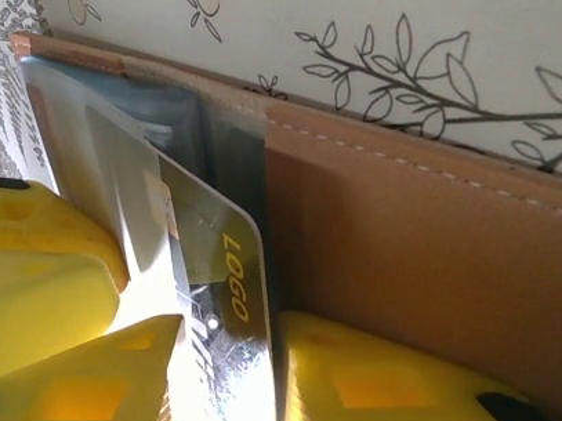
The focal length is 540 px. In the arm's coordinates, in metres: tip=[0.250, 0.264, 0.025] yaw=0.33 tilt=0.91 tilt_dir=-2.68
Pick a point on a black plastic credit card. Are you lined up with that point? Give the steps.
Black plastic credit card: pixel (232, 278)
Going straight down, the gripper lands at: (230, 337)
Error right in the image ≈ 0.001 m
Error up in the image ≈ 0.016 m
Image right, in the arm's axes = (cos(yaw), sin(yaw)) = (cos(0.33), sin(0.33)) = (0.946, 0.324)
Image up, in the arm's axes = (-sin(yaw), cos(yaw)) = (-0.324, 0.946)
Move = error right × image right + error up × image up = 0.001 × (0.946, 0.324) + 0.016 × (-0.324, 0.946) = (-0.004, 0.015) m
Target = tip + move = (0.250, 0.264) + (-0.004, 0.015) = (0.246, 0.279) m
Distance to move = √((-0.004)² + 0.015²) = 0.016 m
Lined up (within 0.02 m)? 0.016 < 0.02, so yes
